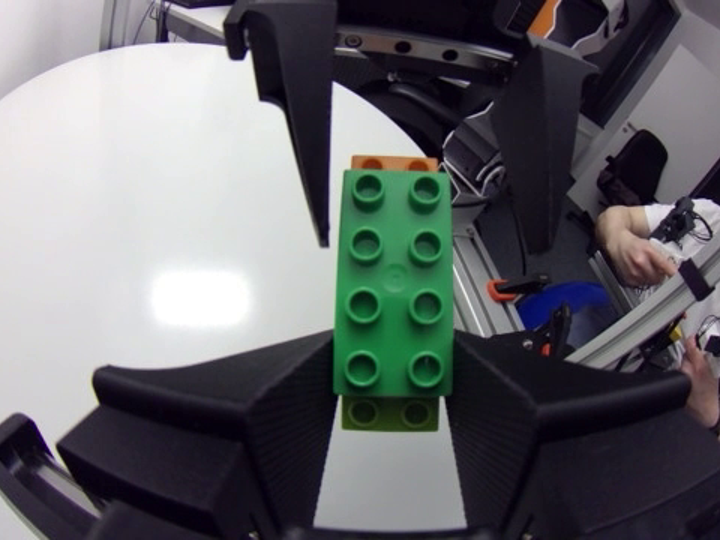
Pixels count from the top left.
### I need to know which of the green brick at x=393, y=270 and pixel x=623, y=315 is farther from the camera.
Pixel x=623, y=315 sits farther back.

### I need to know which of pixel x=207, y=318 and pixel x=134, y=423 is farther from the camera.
Pixel x=207, y=318 sits farther back.

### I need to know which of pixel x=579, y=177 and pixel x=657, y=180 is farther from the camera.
Pixel x=579, y=177 sits farther back.

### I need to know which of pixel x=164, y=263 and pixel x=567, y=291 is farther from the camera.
Pixel x=567, y=291 sits farther back.

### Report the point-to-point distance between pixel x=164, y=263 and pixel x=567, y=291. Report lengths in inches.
About 48.0 inches.

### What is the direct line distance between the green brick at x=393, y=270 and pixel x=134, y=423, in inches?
About 2.8 inches.

